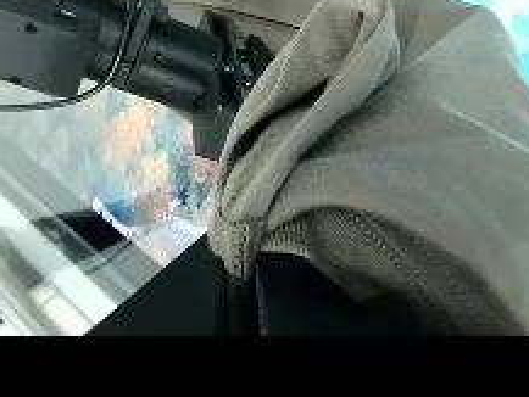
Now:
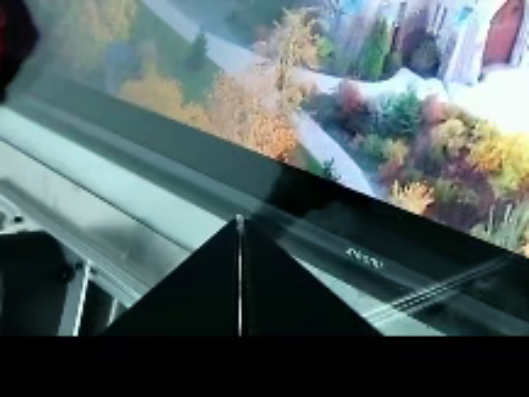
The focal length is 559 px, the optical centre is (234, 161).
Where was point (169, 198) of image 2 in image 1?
[42, 238]
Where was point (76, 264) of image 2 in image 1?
out of view
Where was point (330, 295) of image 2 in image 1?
on the gripper
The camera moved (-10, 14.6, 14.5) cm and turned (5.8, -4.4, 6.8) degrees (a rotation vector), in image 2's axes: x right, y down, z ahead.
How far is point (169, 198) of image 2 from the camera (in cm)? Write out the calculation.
In image 1: (42, 238)
Lens distortion: small
Without the rotation = (42, 238) rotated by (-5.8, 4.4, -6.8) degrees = (99, 314)
Parallax in y = 314 - 198 = 116 px
Pixels from centre = 314 - 161 = 153 px
Depth = (focal length * move down - pixels from centre * move ahead) / parallax = (559 * 14.6 - 153 * 14.5) / 116 = (8161.4 - 2218.5) / 116 = 5942.9 / 116 = 51.2 cm
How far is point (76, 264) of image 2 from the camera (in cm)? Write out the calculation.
In image 1: out of view, so can't triangulate
Estimated depth ~ 60.3 cm
